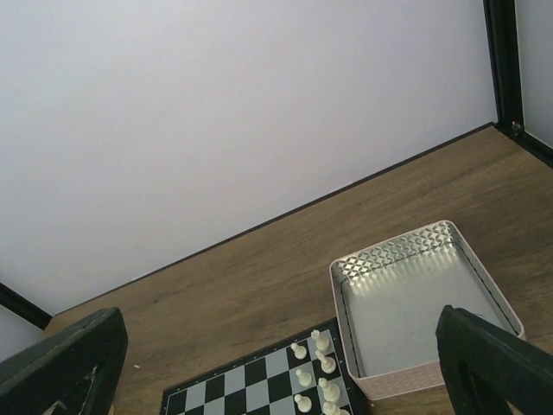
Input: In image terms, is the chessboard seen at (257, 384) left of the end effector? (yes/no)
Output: Yes.
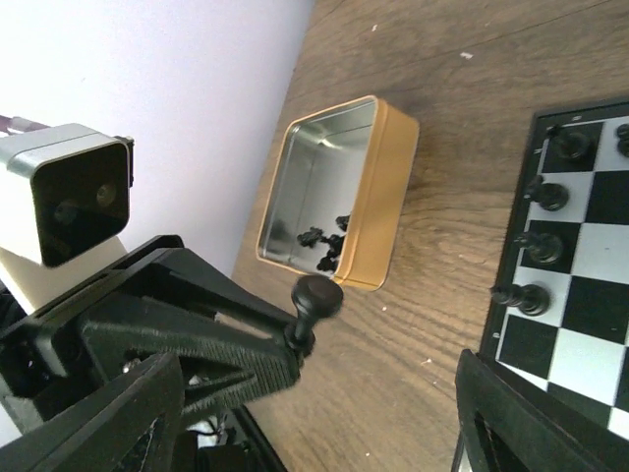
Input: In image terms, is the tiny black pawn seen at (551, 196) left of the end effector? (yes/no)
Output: No.
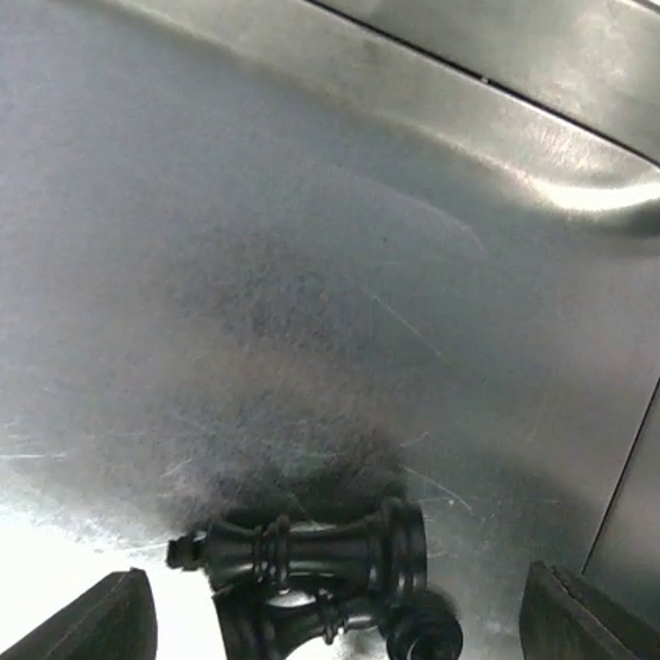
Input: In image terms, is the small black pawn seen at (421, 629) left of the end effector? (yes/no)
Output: No.
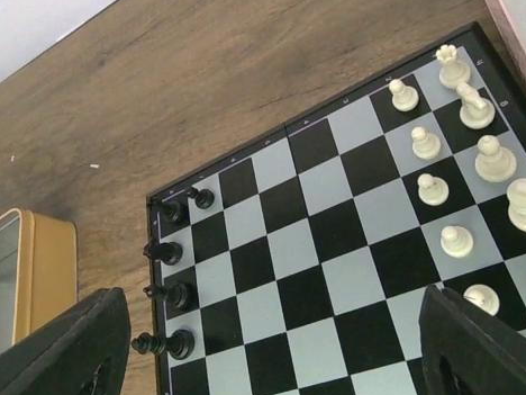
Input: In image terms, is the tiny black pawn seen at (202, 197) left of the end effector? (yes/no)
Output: Yes.
